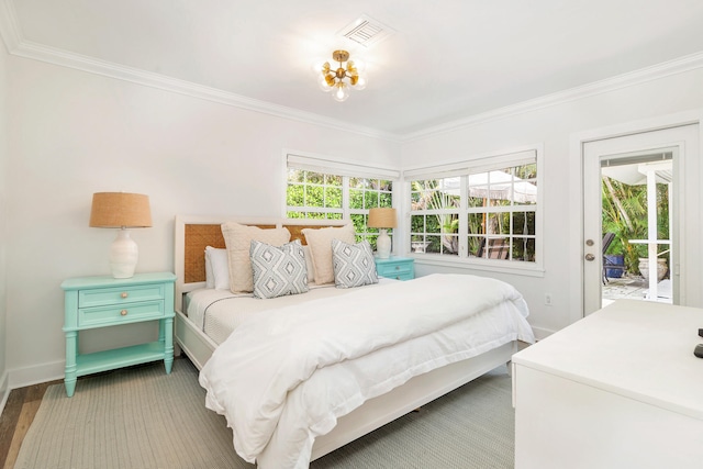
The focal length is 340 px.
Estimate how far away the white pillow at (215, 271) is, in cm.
291.8
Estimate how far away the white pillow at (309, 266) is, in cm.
315.4
